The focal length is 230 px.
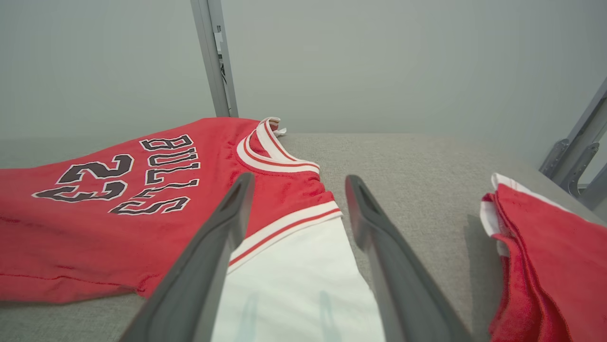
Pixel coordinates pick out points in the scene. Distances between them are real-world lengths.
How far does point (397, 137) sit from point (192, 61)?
521 millimetres

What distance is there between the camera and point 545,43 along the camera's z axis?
0.518m

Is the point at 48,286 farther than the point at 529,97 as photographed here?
No

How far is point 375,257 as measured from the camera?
7.2 centimetres

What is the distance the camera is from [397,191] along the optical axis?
255mm

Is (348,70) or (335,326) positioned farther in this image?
(348,70)

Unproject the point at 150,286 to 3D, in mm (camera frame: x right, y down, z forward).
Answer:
(-103, 79, 153)

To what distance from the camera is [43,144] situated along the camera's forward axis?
1.220ft

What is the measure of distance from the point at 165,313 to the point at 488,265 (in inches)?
9.03

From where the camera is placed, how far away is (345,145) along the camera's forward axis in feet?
1.155

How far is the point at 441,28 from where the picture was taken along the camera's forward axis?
20.45 inches

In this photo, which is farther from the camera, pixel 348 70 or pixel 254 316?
pixel 348 70

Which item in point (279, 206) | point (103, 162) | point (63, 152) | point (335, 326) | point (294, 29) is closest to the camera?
point (335, 326)

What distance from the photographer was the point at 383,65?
0.570 meters

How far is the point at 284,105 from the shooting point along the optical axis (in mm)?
643

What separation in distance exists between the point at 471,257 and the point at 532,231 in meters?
0.054

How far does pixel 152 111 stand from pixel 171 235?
1.965 feet

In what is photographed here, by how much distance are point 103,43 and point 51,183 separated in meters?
0.487

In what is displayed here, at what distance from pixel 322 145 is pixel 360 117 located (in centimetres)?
34.3

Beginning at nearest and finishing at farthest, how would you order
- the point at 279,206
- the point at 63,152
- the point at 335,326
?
1. the point at 335,326
2. the point at 279,206
3. the point at 63,152

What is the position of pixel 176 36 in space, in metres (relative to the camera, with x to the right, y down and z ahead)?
(-0.301, -0.318, 0.543)

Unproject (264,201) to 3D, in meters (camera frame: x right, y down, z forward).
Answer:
(-0.037, 0.031, 0.226)

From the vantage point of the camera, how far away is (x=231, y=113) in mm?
664
